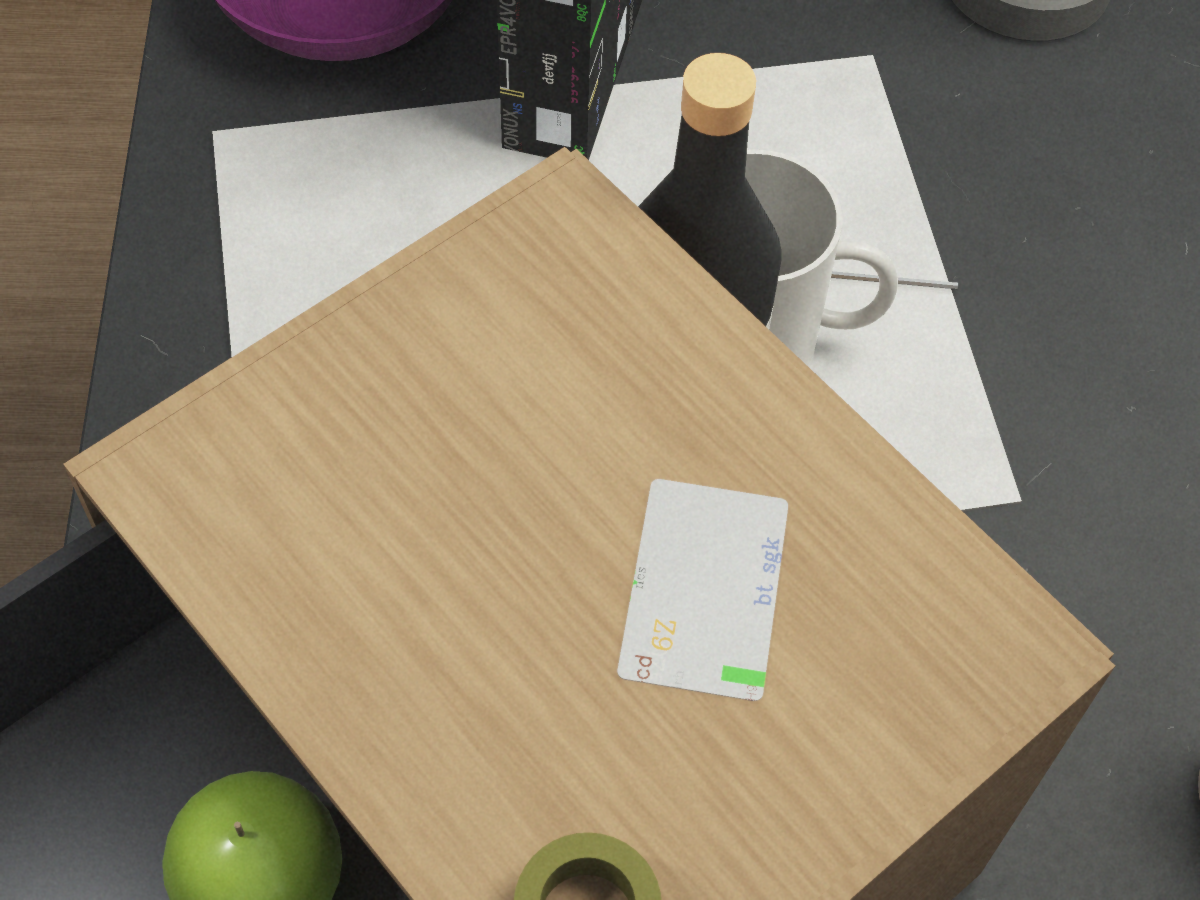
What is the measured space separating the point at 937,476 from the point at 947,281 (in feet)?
0.439

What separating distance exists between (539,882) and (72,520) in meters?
0.466

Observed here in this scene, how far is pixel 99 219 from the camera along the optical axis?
184.1 centimetres

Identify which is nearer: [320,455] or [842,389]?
[320,455]

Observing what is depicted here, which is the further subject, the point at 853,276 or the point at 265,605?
the point at 853,276

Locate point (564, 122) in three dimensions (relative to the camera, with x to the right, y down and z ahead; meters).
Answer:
(-0.021, -0.194, 1.080)

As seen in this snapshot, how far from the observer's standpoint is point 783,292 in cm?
94.6

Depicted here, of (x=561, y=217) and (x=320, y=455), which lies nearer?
(x=320, y=455)

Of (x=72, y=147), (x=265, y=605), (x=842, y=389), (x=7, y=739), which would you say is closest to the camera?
(x=265, y=605)

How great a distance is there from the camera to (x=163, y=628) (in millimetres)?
804

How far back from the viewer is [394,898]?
0.744 m

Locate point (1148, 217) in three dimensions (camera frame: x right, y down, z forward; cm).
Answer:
(33.2, -14.1, 110.4)

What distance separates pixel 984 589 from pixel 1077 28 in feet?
1.962

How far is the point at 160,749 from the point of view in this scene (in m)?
0.775

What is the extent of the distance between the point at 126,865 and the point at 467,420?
232mm

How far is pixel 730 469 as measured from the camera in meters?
0.717

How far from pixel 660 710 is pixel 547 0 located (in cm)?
47.9

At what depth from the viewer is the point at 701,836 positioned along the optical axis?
0.640m

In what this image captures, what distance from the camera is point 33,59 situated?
1.948 meters

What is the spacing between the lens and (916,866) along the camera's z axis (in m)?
0.693

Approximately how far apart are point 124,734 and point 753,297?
0.337 meters

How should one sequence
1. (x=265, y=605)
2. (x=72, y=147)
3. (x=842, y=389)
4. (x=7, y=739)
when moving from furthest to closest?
(x=72, y=147)
(x=842, y=389)
(x=7, y=739)
(x=265, y=605)

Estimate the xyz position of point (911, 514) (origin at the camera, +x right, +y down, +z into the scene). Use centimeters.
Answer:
(12.1, 2.5, 70.9)
